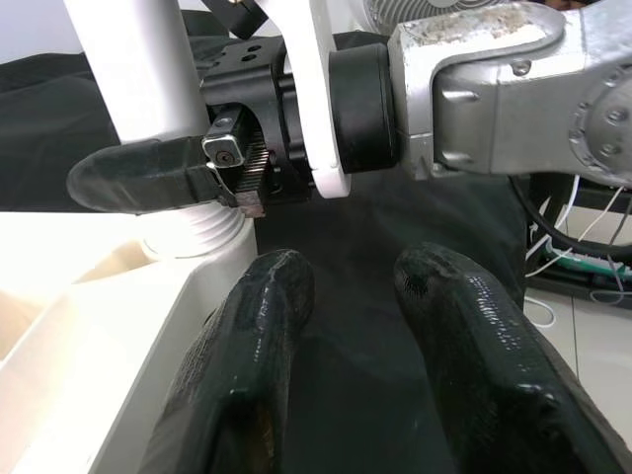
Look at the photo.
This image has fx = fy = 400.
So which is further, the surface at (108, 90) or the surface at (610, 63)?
the surface at (108, 90)

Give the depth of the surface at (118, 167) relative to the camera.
approx. 0.137 metres

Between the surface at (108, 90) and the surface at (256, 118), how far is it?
approx. 0.054 metres

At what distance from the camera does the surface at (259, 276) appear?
approx. 0.078 metres

